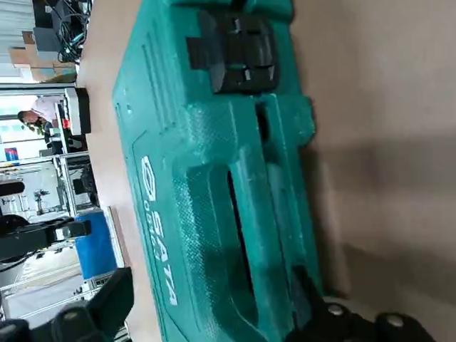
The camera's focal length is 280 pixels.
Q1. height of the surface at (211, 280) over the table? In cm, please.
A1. 8.2 centimeters

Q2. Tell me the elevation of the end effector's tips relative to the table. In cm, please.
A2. 9.0 centimeters

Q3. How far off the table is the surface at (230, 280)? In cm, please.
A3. 7.1 centimeters

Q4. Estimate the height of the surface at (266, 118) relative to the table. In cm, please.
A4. 4.2 centimeters

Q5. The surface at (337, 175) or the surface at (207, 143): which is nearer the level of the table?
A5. the surface at (337, 175)

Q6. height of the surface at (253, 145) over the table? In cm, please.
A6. 5.9 centimeters

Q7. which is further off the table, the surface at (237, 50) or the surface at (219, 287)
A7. the surface at (219, 287)

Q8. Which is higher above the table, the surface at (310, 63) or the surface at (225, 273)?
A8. the surface at (225, 273)

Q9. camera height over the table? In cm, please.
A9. 15.5 centimeters

